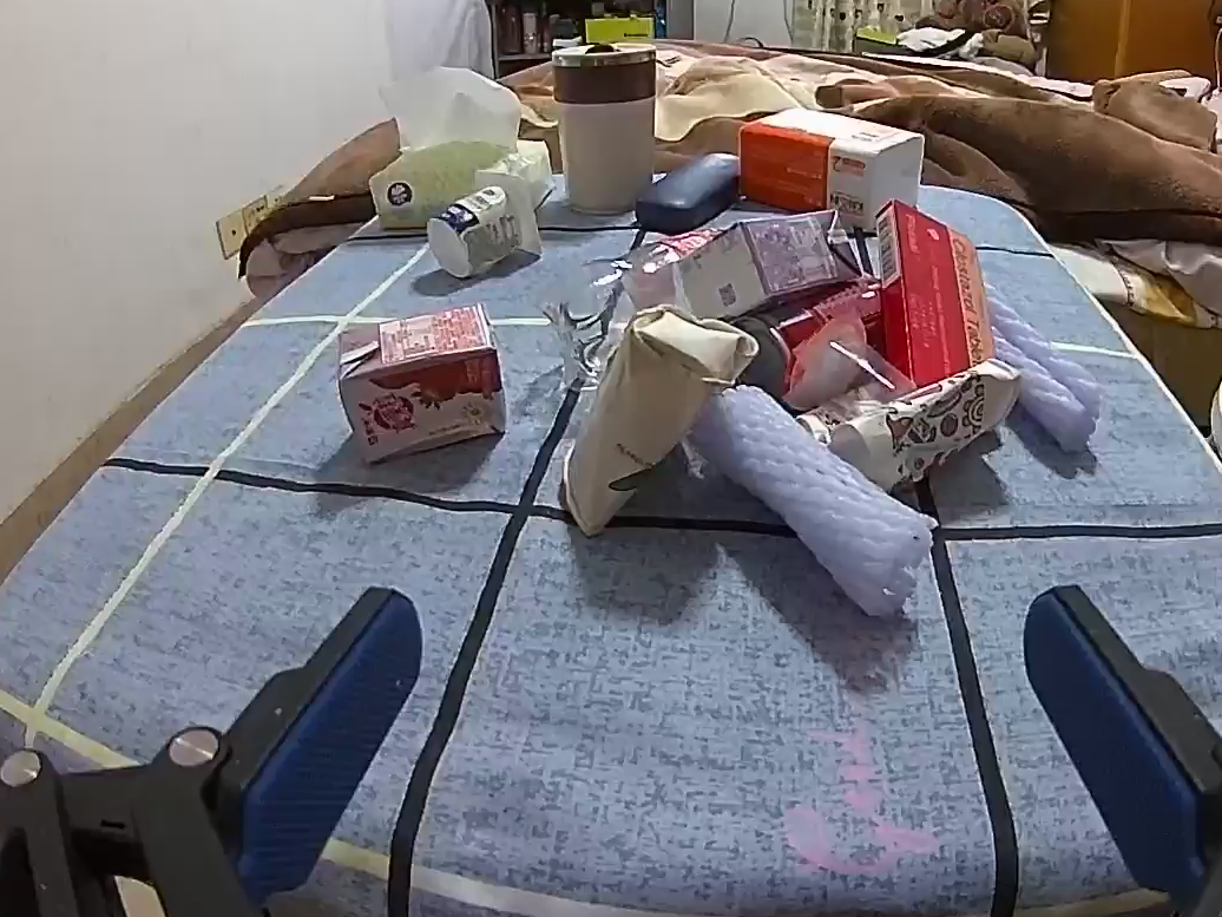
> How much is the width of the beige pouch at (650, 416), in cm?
3.7 cm.
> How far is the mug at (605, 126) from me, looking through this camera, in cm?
54.4 cm.
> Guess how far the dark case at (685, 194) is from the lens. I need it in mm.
553 mm.
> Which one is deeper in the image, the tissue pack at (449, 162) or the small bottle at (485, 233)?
The tissue pack.
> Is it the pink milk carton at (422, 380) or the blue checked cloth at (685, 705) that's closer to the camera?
The blue checked cloth.
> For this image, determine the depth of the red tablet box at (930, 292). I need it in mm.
333 mm.
